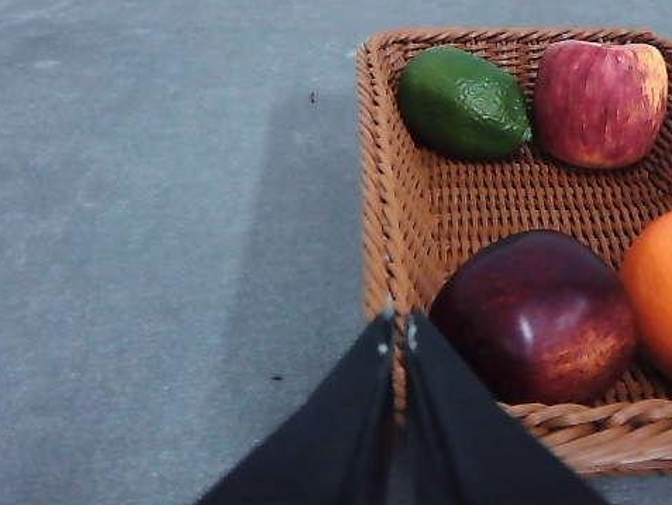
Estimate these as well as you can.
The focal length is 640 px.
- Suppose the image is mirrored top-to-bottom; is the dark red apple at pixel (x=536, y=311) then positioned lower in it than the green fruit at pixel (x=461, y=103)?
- no
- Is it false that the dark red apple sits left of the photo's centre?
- yes
